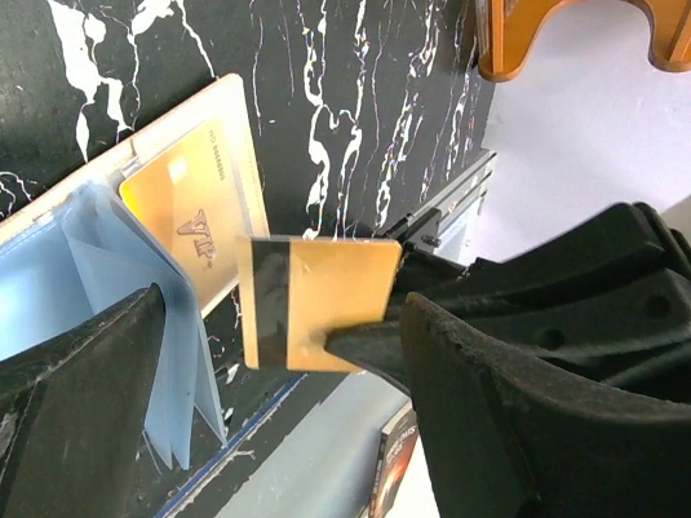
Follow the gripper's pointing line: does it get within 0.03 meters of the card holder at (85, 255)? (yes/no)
No

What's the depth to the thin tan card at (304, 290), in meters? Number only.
0.179

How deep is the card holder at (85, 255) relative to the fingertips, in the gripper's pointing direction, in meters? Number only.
0.020

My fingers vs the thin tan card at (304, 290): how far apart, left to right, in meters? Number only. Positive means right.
0.008

